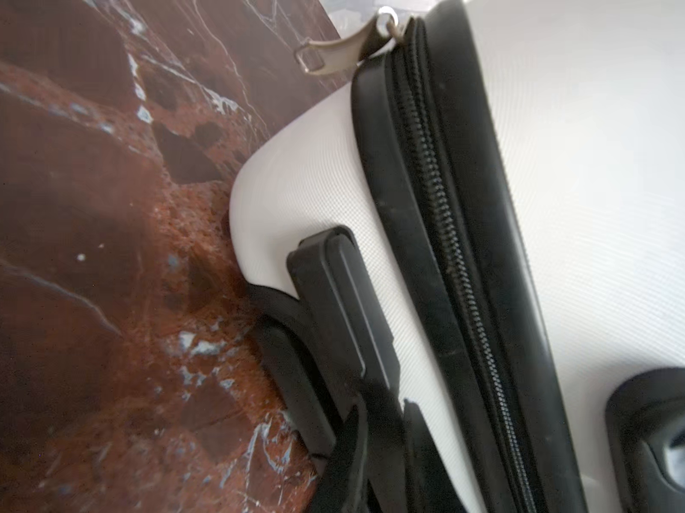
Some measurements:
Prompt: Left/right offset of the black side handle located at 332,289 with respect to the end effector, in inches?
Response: left 0.6 inches

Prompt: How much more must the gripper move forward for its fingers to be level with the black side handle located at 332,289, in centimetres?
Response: 1.2 centimetres

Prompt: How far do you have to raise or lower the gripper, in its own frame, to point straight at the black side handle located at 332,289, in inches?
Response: up 1.6 inches

